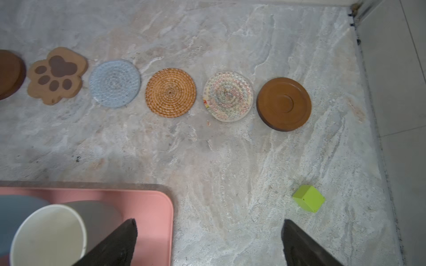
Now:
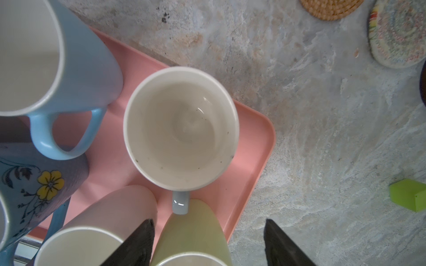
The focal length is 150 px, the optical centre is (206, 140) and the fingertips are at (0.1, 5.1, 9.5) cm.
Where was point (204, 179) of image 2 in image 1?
out of view
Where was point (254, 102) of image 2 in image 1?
[151, 183]
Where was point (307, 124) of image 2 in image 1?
[197, 180]
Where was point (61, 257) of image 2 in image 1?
out of view
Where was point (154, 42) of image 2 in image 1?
[73, 176]
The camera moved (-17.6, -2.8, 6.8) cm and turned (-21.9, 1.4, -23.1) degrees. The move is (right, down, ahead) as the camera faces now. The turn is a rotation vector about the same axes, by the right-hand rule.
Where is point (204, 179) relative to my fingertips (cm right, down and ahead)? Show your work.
Same point in image 1: out of view, so can't triangulate
Depth ~ 11.6 cm
Right of the camera ~ -0.1 cm
Down from the camera ~ 2.8 cm
Offset = (right, down, depth) - fingertips = (-0.1, 2.8, 11.6) - (0.1, 5.1, 9.5) = (-0.2, -2.3, 2.1) cm
If I closed now, would that point be between the fingertips? no
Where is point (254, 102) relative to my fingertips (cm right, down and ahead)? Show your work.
Same point in image 1: (151, 183)
Lens distortion: small
With the camera's turn undone = (151, 183) rotated by (21.9, -1.4, 23.1) degrees = (146, 100)
Disparity in x = 146 - 254 = -108 px
Pixels from centre = 146 - 206 = -60 px
Depth = (focal length * move right - pixels from centre * move ahead) / disparity = (150 * (-17.6) - (-60) * 6.8) / (-108) = (-2640 - (-408)) / (-108) = -2232 / (-108) = 20.7 cm
Right of the camera ~ 6.6 cm
Down from the camera ~ -4.9 cm
Offset = (right, down, depth) - fingertips = (6.6, -4.9, 20.7) - (0.1, 5.1, 9.5) = (6.5, -10.0, 11.2) cm
If I closed now, would that point be between the fingertips? no
